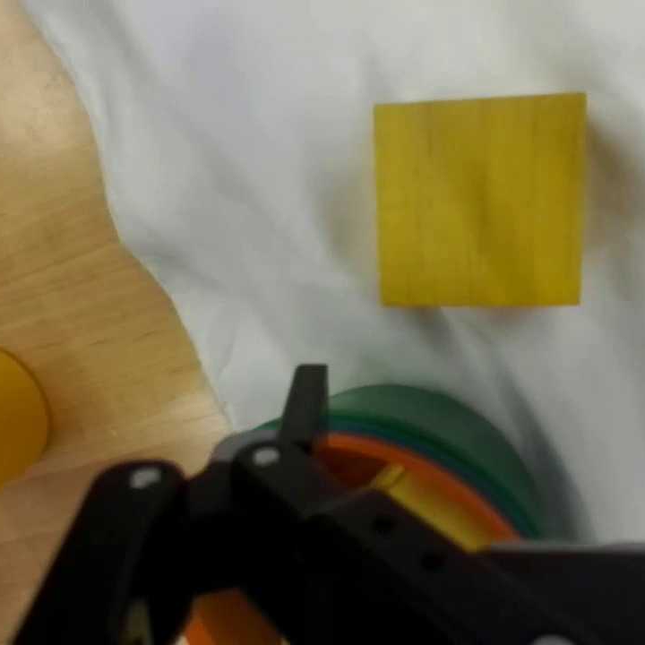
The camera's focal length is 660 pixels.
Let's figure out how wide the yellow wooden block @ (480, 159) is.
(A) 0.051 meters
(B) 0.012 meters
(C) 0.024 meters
A
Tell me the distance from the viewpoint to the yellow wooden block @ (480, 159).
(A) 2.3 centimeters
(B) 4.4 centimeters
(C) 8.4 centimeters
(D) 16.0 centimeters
D
